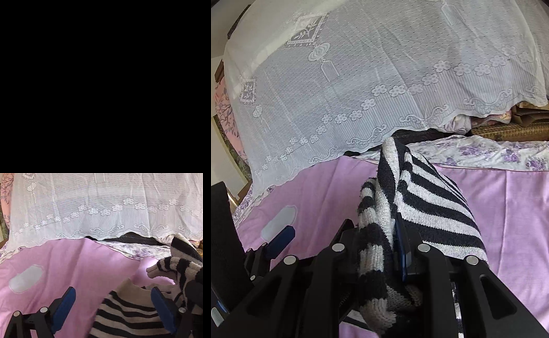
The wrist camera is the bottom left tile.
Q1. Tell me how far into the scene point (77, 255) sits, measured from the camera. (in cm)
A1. Estimated at 40.6 centimetres.

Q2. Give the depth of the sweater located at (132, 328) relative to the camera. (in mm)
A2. Looks like 164 millimetres.

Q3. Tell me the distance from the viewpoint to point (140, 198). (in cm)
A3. About 42.3 centimetres.

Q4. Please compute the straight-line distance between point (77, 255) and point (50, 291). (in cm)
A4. Roughly 18.3 centimetres.

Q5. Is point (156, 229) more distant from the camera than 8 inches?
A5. yes

